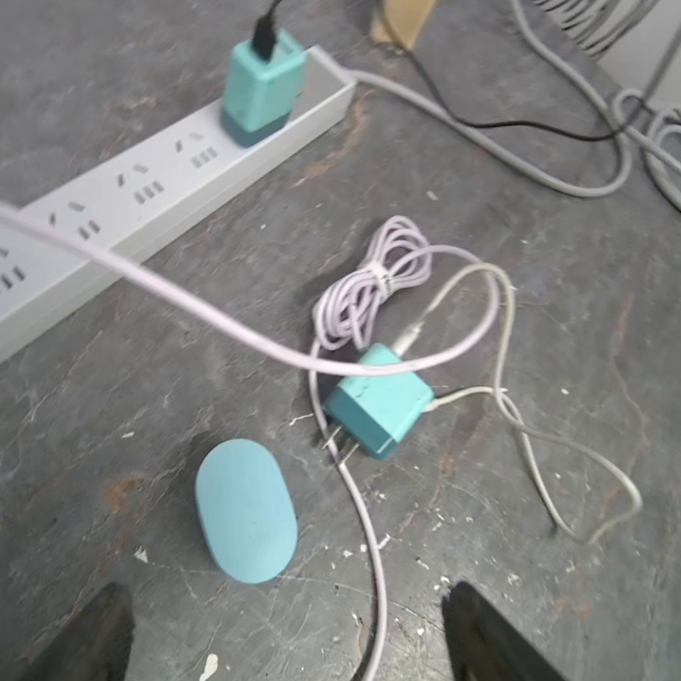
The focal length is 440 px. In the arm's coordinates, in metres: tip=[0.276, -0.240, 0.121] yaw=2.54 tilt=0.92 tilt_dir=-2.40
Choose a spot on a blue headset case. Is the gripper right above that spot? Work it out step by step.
Blue headset case: pixel (245, 509)
Spot straight below the gripper: (210, 577)
Offset right in the image ≈ 0.011 m
Offset up in the image ≈ 0.027 m
Image right, in the arm's axes = (cos(yaw), sin(yaw)) = (cos(2.54), sin(2.54)) = (-0.824, 0.566)
Image up, in the arm's axes = (-sin(yaw), cos(yaw)) = (-0.566, -0.824)
Move = offset right × image right + offset up × image up = 0.011 × (-0.824, 0.566) + 0.027 × (-0.566, -0.824) = (-0.024, -0.016) m
Target = tip + move = (0.276, -0.240) + (-0.024, -0.016) = (0.252, -0.256) m
Distance to move = √((-0.024)² + (-0.016)²) = 0.029 m
Lined up (within 0.02 m)? 0.029 ≥ 0.02, so no
